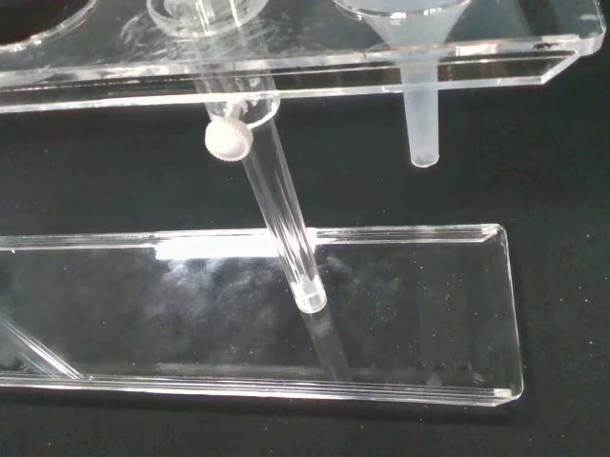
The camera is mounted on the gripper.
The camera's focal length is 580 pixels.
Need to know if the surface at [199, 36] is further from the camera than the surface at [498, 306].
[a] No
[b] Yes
[a] No
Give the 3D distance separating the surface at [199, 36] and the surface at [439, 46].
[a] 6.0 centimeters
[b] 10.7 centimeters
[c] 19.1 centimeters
[a] 6.0 centimeters
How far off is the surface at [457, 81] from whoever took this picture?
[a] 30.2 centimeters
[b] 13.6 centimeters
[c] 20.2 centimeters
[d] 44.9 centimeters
[b] 13.6 centimeters
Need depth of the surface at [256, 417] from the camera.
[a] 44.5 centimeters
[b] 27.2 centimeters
[b] 27.2 centimeters
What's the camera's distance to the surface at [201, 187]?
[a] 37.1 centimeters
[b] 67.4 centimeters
[a] 37.1 centimeters
